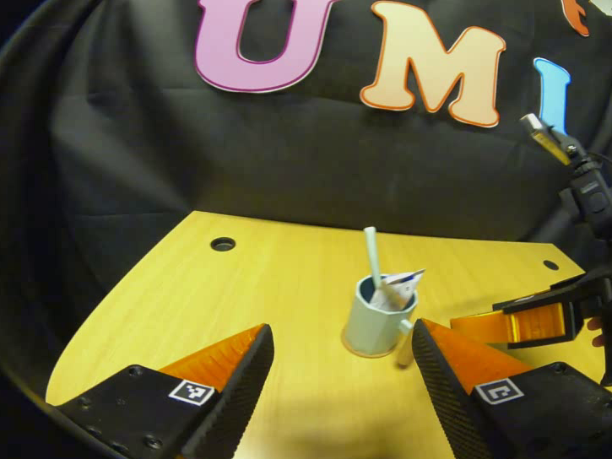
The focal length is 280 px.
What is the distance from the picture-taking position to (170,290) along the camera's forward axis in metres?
0.395

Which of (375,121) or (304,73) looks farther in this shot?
(375,121)

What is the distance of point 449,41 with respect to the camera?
1.261ft

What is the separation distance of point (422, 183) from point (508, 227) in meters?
0.337

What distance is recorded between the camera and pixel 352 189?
593mm

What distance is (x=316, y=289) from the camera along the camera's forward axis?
1.459ft

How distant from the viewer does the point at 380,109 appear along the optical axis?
48.6 cm

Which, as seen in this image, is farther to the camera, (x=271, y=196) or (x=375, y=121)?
(x=271, y=196)

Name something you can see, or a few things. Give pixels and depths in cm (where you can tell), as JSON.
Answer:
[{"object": "pale blue cup", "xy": [372, 323], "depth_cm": 28.4}, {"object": "pale green toothbrush", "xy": [372, 254]}, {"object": "white toothpaste tube", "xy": [401, 288], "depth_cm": 25.5}, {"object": "wooden desktop", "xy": [278, 283], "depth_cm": 45.0}]

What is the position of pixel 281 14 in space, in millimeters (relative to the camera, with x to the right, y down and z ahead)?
(-71, -468, 365)

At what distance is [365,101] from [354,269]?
15.01 inches

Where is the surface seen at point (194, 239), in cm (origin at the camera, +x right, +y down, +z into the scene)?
(-23.9, 2.6, 54.3)

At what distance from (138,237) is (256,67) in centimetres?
53.0

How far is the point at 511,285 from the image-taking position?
45.7 centimetres

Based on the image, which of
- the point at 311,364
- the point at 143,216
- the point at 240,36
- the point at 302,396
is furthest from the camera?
the point at 143,216

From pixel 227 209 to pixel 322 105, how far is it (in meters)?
0.349

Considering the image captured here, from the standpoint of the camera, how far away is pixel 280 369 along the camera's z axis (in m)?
0.296

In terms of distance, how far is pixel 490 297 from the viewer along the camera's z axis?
42.1 centimetres
